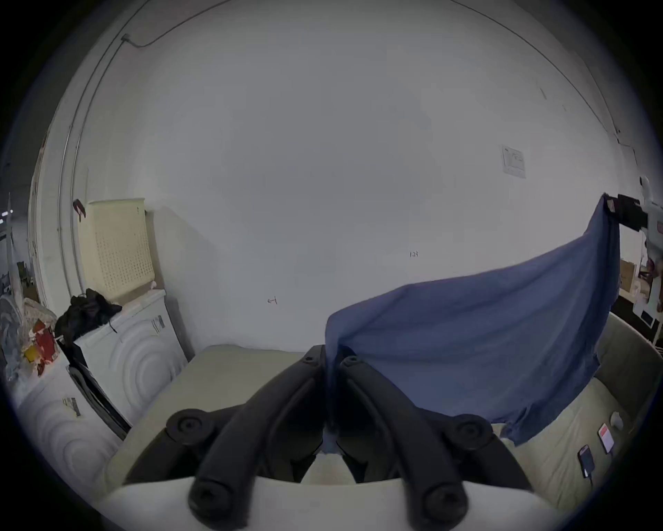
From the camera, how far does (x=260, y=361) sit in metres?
0.824

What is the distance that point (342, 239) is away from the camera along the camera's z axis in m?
0.796

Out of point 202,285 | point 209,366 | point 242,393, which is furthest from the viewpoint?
point 202,285

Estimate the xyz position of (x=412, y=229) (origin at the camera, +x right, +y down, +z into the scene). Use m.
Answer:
(0.340, -0.158, 0.778)

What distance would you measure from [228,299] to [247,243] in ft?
1.018

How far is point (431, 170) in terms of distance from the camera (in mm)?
709

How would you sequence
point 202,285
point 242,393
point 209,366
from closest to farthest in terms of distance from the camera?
point 242,393 < point 209,366 < point 202,285

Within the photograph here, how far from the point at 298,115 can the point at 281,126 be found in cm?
8.5

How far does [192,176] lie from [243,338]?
0.869 m

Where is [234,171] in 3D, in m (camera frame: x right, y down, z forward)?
(-0.427, -0.414, 0.724)

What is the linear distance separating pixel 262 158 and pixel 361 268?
634mm

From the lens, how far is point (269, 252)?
32.13 inches

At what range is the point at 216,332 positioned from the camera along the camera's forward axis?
0.933 meters

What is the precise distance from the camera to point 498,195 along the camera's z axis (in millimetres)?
716

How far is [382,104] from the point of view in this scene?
63.8 centimetres

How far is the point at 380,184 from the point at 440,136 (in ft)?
1.278

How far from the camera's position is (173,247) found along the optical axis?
818 millimetres

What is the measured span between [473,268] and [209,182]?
133.4 centimetres

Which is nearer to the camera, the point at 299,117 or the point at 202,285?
the point at 299,117

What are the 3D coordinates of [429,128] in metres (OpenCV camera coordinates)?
(0.429, -0.611, 0.657)

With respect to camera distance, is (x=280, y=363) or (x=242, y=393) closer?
(x=242, y=393)

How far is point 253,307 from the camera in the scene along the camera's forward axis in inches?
34.83
